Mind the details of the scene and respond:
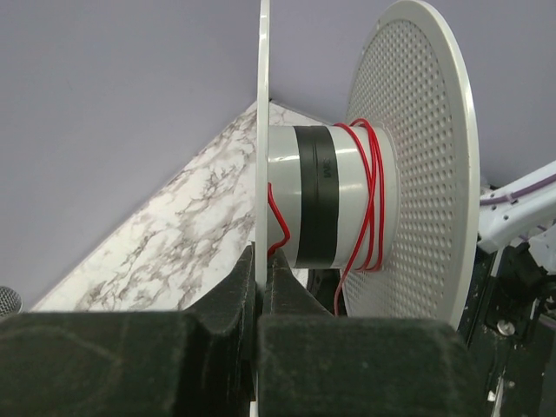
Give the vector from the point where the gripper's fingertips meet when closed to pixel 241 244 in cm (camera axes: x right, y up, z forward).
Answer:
(-7.8, -5.1, 59.7)

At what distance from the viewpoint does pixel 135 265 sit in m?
0.719

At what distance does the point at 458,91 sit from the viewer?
0.107m

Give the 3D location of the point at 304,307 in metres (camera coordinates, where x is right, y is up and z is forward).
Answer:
(0.006, -0.023, 0.082)

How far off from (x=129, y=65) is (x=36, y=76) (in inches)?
6.53

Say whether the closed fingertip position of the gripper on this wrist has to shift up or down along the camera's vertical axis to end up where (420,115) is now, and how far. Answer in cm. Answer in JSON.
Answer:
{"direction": "up", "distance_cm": 5.6}

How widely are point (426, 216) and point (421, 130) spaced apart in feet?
0.109

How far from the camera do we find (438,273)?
0.116 meters

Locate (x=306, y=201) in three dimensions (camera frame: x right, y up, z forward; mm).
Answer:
(11, 5, 148)

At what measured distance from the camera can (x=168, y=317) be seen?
3.6 cm

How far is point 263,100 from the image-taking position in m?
0.101

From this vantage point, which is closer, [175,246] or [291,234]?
[291,234]

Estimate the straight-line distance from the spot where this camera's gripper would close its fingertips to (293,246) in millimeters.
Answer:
14

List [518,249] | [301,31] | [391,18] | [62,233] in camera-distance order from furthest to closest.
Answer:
1. [301,31]
2. [62,233]
3. [518,249]
4. [391,18]

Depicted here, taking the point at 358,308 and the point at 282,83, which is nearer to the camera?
the point at 358,308

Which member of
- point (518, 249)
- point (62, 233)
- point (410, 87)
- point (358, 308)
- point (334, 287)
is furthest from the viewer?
point (62, 233)

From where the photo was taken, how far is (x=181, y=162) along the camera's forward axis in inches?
34.40

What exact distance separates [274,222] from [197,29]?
2.361 ft

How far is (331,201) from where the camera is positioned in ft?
0.488

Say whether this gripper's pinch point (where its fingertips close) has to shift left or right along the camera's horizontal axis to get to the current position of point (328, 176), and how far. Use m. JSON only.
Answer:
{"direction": "right", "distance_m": 0.028}

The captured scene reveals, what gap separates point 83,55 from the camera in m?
0.542

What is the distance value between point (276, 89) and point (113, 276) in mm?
710

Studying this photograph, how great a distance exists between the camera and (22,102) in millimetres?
495

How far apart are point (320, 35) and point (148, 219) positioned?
0.617 meters

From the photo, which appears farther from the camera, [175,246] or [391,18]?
[175,246]

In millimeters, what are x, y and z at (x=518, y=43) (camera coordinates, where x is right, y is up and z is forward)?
(449, 320, 635)

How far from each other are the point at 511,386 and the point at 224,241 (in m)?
0.594
